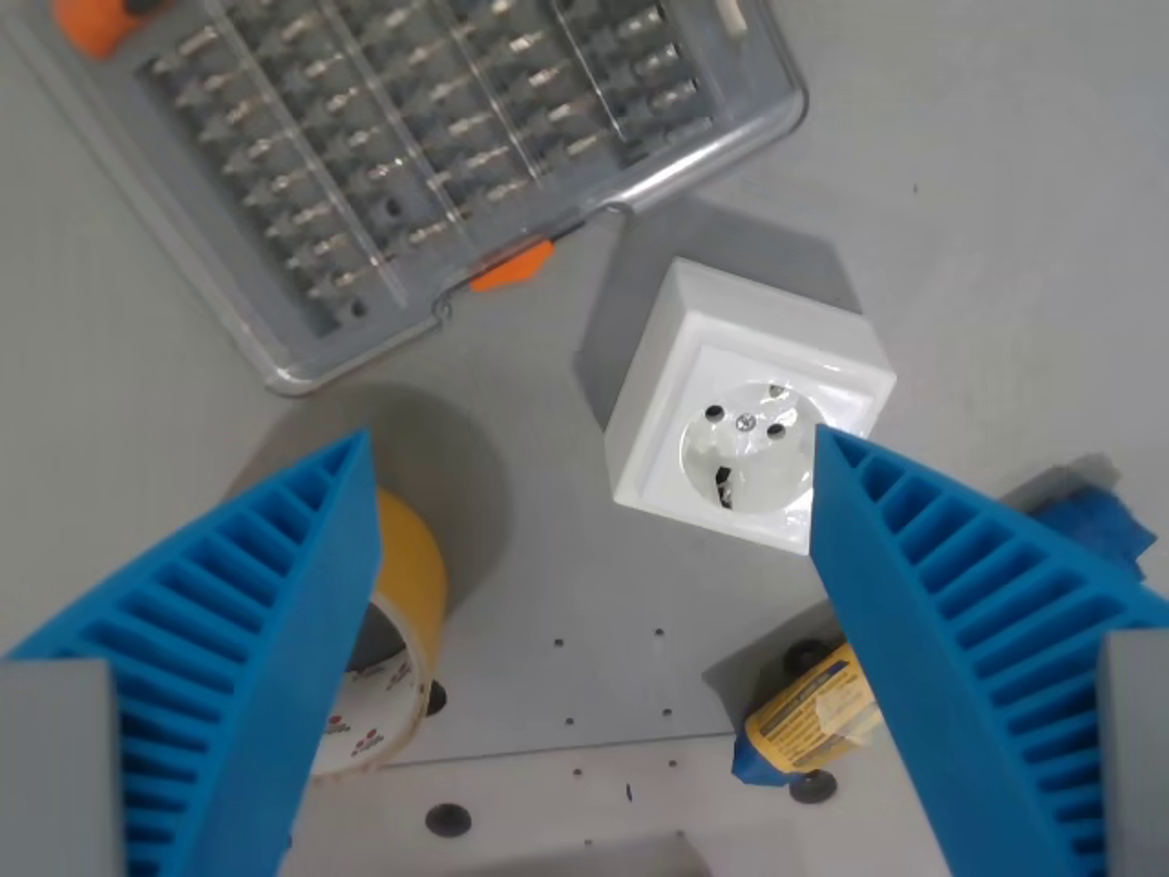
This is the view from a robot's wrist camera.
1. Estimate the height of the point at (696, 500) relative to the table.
It's 5 centimetres up.
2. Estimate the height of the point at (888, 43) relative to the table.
It's 0 centimetres up.
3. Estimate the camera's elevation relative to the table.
It's 32 centimetres up.
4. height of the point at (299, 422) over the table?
It's 0 centimetres up.
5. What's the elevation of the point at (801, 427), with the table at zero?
It's 4 centimetres up.
